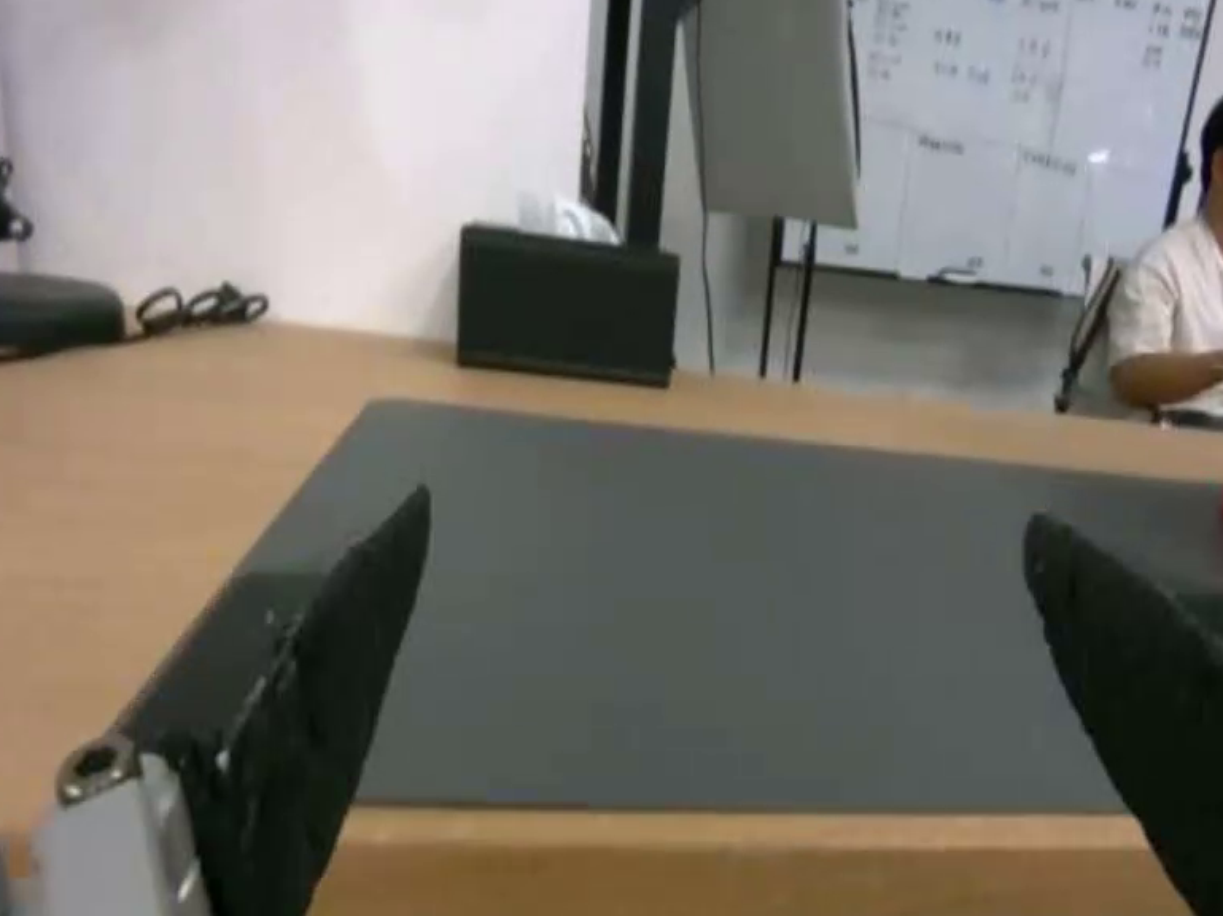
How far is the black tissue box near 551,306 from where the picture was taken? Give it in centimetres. 72.1 centimetres
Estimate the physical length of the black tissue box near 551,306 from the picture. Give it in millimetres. 199 millimetres
